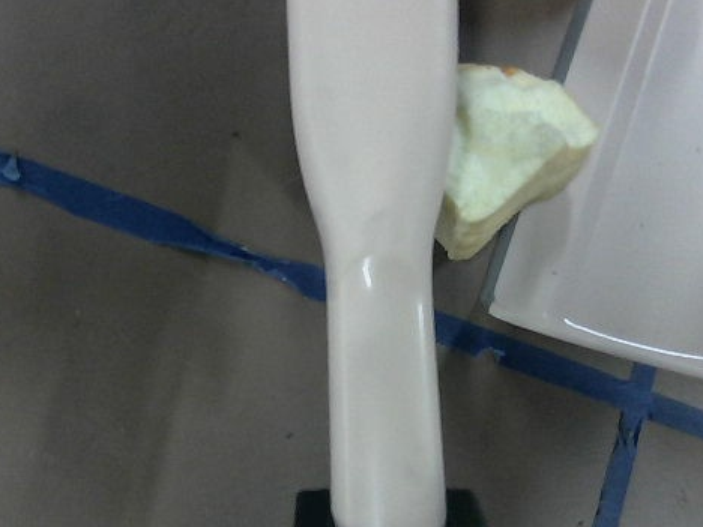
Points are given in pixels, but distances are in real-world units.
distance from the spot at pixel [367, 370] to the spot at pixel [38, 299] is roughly 10 cm
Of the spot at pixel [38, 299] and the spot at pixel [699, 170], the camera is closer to the spot at pixel [38, 299].
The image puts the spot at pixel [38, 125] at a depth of 19 cm.
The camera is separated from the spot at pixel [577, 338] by 23 cm.
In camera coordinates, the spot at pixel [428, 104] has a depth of 15 cm.
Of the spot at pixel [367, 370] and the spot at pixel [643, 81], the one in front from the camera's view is the spot at pixel [367, 370].
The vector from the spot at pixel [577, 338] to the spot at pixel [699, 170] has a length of 8 cm.
